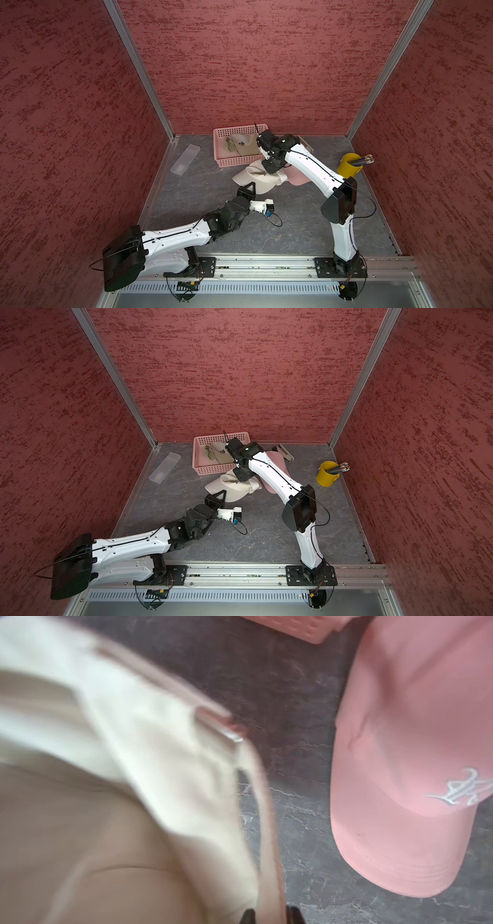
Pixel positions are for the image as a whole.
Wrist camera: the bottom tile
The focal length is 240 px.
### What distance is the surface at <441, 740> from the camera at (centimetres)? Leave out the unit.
15.9

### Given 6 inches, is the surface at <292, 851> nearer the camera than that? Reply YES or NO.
NO.

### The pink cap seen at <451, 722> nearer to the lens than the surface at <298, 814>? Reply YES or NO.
YES.

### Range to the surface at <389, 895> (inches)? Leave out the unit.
10.3

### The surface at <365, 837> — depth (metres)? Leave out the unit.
0.230

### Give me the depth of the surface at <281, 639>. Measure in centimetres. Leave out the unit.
23.8

